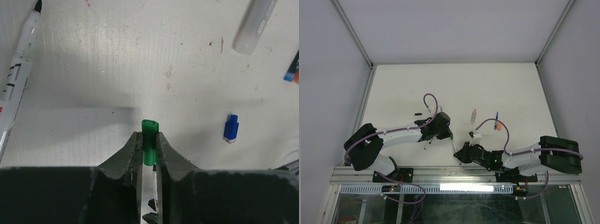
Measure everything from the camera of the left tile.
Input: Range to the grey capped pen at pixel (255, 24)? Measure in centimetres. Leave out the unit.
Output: 18.1
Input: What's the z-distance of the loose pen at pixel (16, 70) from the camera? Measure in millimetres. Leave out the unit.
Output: 107
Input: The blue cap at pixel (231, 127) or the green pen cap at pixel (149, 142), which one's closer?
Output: green pen cap
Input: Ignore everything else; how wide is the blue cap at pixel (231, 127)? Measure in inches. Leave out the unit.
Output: 0.6
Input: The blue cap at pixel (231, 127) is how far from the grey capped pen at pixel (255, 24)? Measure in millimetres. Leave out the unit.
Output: 122
